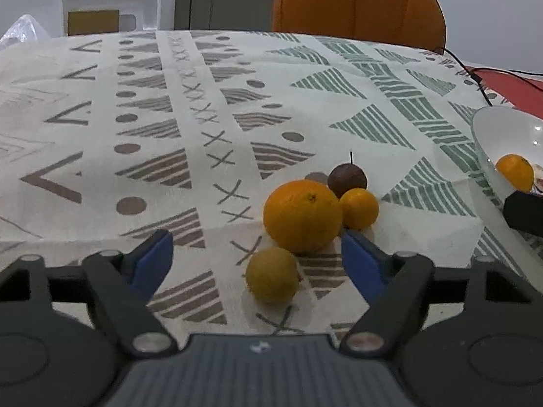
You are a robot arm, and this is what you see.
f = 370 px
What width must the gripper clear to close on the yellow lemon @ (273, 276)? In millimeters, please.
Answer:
25 mm
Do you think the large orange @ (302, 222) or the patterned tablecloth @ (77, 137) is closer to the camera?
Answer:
the large orange
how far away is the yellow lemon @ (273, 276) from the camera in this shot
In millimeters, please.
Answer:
161 mm
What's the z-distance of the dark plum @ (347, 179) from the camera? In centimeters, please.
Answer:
22.9 cm
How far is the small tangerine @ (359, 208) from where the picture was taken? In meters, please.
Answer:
0.207 m
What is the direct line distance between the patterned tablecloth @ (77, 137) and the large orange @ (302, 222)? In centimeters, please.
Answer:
17.9 cm
